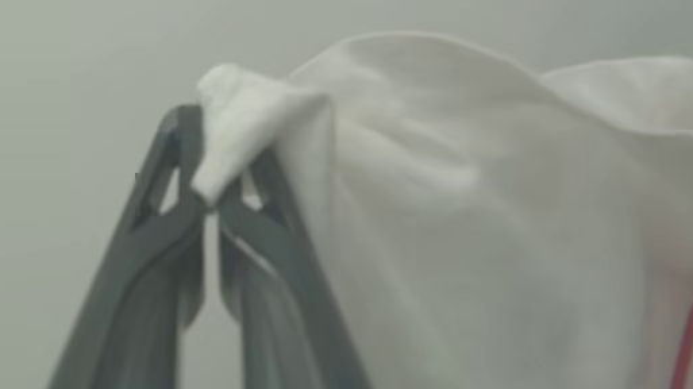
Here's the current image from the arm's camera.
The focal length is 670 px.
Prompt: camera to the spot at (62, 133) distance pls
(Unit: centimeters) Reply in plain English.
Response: The distance from the camera to the spot at (62, 133) is 50.2 cm.

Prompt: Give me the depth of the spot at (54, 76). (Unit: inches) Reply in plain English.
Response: The z-distance from the camera to the spot at (54, 76) is 19.5 in.

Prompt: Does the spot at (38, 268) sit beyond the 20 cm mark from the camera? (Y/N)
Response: Y

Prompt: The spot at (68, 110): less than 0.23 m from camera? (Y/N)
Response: N

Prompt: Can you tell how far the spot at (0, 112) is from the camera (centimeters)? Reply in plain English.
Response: Measured from the camera, the spot at (0, 112) is 48.2 cm away.

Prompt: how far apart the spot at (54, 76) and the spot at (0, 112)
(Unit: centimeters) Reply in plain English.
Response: The distance from the spot at (54, 76) to the spot at (0, 112) is 5.0 cm.

